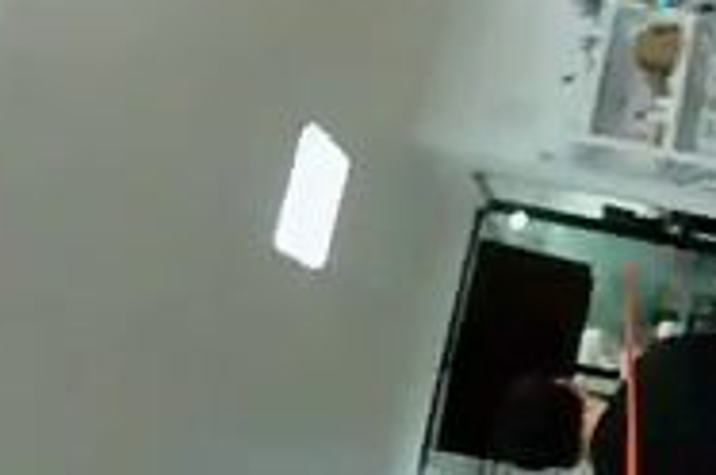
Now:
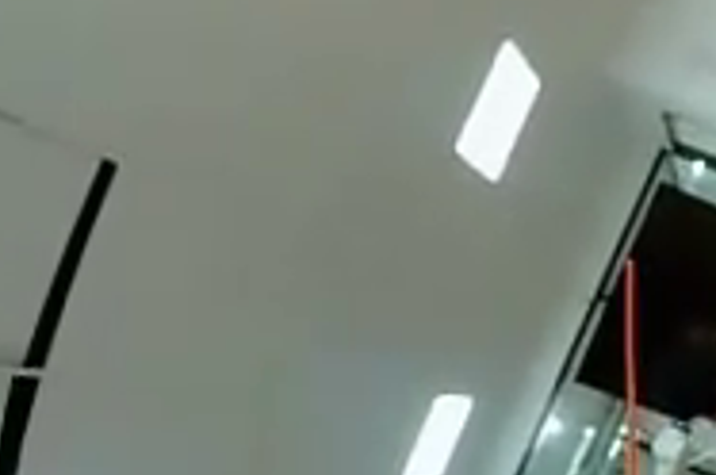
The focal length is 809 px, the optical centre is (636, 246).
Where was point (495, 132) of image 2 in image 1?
[312, 217]
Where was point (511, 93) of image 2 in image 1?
[321, 176]
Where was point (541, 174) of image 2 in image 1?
[364, 252]
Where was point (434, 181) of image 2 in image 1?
[260, 277]
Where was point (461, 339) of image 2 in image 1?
[316, 430]
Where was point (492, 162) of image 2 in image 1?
[313, 249]
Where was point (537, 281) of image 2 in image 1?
[379, 361]
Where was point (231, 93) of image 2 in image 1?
[46, 222]
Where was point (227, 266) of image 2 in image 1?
[73, 399]
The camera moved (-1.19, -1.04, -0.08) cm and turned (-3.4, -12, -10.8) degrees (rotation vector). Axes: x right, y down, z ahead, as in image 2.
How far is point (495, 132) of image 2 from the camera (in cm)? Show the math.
Same point in image 1: (312, 217)
Lens distortion: too large to triangulate
Depth by eye ≈ 387.2 cm
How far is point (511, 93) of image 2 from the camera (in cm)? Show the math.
Same point in image 1: (321, 176)
Lens distortion: too large to triangulate
Depth by eye ≈ 383.5 cm
